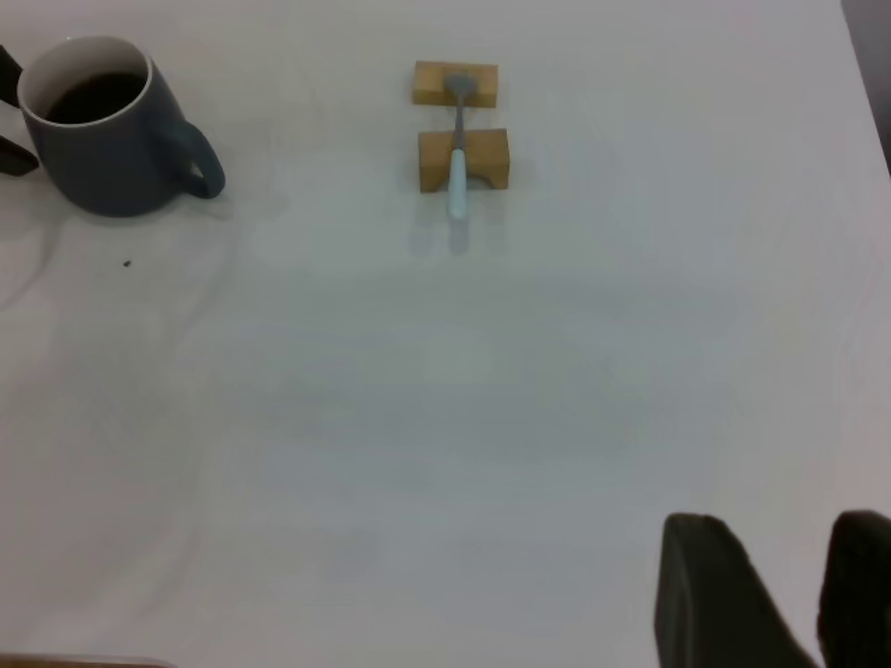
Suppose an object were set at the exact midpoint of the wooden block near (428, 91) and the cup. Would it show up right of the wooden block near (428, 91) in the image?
No.

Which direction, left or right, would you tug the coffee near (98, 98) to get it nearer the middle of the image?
Right.

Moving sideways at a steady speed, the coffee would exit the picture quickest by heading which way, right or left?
Left.

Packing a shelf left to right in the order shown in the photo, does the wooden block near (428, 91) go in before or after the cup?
After.

